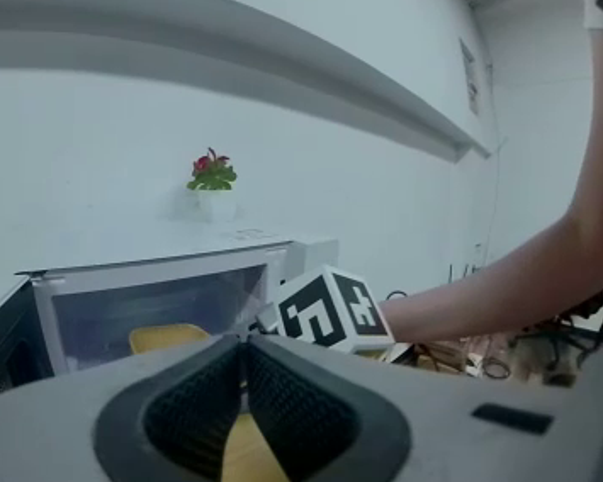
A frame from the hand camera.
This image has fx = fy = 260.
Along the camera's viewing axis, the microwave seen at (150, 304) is 51 cm out.
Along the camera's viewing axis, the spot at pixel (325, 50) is 65 cm out.
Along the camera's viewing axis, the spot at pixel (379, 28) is 78 cm out.
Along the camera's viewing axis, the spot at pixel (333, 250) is 43 cm out.
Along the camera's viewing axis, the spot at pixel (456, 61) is 140 cm out.
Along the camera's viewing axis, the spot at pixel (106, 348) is 35 cm out.
